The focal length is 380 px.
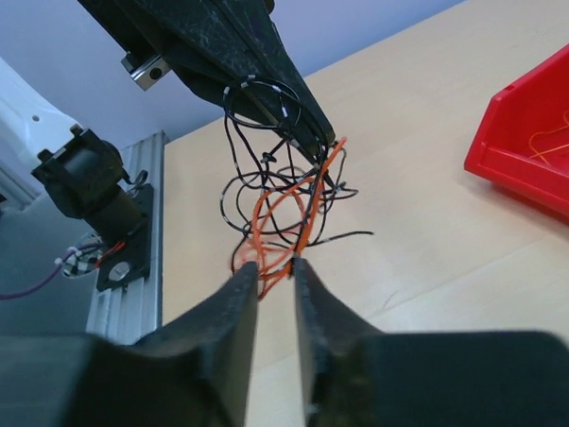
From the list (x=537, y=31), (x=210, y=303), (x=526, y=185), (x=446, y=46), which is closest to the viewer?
(x=210, y=303)

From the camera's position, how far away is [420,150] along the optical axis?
0.427m

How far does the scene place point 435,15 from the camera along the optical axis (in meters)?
0.677

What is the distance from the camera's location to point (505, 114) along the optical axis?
328 millimetres

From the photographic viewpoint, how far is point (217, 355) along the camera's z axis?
7.3 cm

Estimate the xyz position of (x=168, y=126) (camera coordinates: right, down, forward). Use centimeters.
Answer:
(-23.2, -17.5, 75.4)

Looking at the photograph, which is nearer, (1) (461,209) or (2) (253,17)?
(2) (253,17)

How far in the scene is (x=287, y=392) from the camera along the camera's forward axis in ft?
0.932

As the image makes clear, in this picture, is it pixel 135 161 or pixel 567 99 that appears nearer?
pixel 567 99

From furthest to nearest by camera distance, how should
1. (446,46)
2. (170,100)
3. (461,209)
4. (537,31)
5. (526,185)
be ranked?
(170,100), (446,46), (537,31), (461,209), (526,185)

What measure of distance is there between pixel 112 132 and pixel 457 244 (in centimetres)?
66.6

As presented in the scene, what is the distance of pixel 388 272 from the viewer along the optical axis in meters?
0.328

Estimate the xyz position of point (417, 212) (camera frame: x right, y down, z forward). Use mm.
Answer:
(130, -1, 365)

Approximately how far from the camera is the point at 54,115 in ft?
1.369

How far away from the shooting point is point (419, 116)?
474 mm

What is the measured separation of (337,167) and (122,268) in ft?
0.963

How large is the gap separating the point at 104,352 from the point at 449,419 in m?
0.032

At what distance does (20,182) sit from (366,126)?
2.047ft

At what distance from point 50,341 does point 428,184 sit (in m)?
0.392

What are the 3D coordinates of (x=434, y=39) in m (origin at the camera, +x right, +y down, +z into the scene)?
(0.247, -0.287, 0.611)

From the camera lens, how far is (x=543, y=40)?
19.40 inches

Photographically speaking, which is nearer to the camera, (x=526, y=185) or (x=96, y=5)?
(x=96, y=5)

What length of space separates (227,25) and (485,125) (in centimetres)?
27.5
